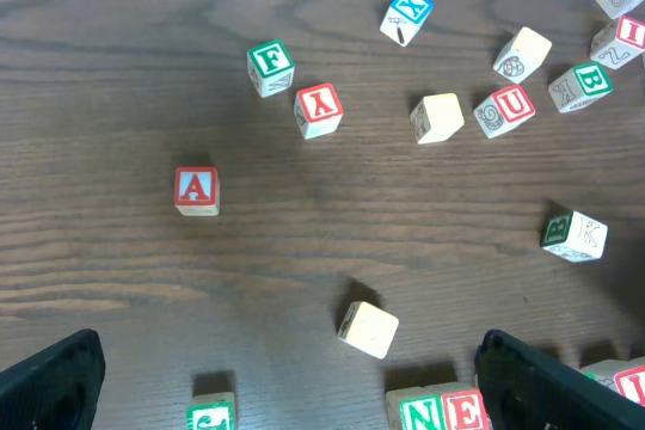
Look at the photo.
(1) lateral delta fingertips to the block at (269, 60)
Measure in mm. Answer in JSON. Positive means right.
Solution: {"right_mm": -14}
(2) What distance along the pointing axis separates the jaws from the block at (269, 60) (mm)? Answer in JSON.
Solution: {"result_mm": 268}
(3) What is the remaining forward travel for the fingers to reach the green-lettered cube at (575, 234) (mm)? Answer in JSON.
Solution: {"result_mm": 195}
(4) If I wanted my jaws lined up with the green-lettered cube at (575, 234), how far would I slide sideways (mm)? Answer in JSON. Use signs: + is right.
Solution: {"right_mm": 228}
